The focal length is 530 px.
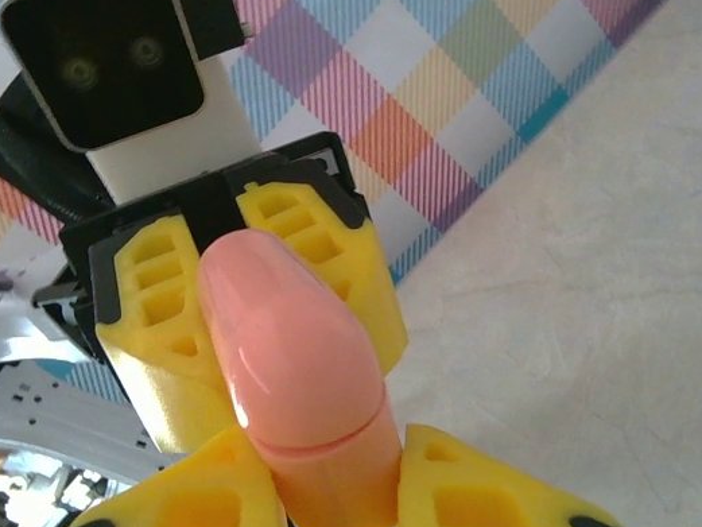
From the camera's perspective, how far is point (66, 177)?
0.208 meters

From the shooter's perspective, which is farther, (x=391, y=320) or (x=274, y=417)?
(x=391, y=320)

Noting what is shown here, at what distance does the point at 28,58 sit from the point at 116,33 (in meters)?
0.022

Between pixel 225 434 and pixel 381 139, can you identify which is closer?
pixel 225 434

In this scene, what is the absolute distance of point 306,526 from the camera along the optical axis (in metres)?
0.081

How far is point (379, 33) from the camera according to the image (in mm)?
666

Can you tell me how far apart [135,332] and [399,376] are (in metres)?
0.512

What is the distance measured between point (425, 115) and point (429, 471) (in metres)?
0.689

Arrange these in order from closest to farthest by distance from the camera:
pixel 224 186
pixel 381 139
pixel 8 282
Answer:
pixel 224 186 → pixel 8 282 → pixel 381 139

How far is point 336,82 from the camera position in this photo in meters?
0.676

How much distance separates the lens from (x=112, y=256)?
131mm

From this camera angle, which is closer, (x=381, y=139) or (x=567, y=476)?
(x=567, y=476)

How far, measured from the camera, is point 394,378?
1.979 ft

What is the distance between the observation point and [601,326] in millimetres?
441

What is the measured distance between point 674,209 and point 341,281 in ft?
1.459

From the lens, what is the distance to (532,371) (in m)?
0.466

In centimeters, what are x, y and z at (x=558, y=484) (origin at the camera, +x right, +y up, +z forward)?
(15.0, -16.0, 38.7)

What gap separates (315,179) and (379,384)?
0.078 m

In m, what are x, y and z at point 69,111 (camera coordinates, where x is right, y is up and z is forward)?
(-0.075, 0.040, 0.136)

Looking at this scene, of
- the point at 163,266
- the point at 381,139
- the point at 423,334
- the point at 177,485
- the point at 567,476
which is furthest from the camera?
the point at 381,139

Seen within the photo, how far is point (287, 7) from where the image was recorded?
0.630 m

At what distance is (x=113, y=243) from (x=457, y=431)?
417mm

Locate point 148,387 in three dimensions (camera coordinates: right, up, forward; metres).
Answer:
(-0.040, -0.025, 0.104)
